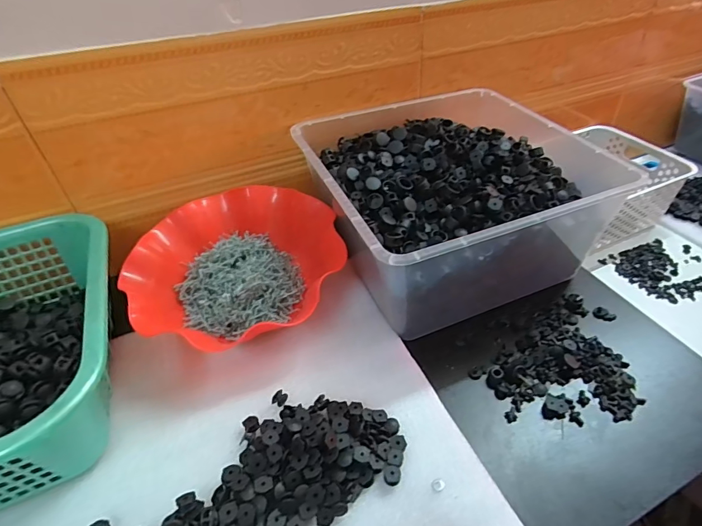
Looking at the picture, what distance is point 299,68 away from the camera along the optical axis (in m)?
0.513

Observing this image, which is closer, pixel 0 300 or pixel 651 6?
pixel 0 300

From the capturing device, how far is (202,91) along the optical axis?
489 millimetres

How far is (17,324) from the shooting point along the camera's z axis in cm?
46.4

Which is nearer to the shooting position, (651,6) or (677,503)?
(651,6)

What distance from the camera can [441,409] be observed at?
1.253 feet

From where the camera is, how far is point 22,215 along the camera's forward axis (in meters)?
0.494

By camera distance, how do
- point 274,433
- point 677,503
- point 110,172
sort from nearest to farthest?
point 274,433 → point 110,172 → point 677,503

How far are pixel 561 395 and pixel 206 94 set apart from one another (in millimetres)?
488

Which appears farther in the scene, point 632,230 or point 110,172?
point 632,230

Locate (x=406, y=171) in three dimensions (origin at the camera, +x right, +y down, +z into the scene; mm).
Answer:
(62, -101, 466)

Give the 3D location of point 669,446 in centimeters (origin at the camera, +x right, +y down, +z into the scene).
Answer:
(27.6, 15.9, 34.8)

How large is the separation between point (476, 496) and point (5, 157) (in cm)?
54.0

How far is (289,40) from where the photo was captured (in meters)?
0.493

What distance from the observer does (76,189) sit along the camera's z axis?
19.64 inches

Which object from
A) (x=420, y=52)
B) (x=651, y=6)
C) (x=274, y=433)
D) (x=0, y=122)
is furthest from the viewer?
(x=651, y=6)

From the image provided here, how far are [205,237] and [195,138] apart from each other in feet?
0.387

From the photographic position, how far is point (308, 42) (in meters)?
0.501

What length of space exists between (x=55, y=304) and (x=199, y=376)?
21.2 centimetres

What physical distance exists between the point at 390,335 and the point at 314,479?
0.165 metres

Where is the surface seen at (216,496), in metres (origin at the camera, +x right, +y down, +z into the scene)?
(-0.102, 0.179, 0.336)

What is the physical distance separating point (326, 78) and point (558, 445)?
1.552ft

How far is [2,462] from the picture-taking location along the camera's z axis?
1.008 feet
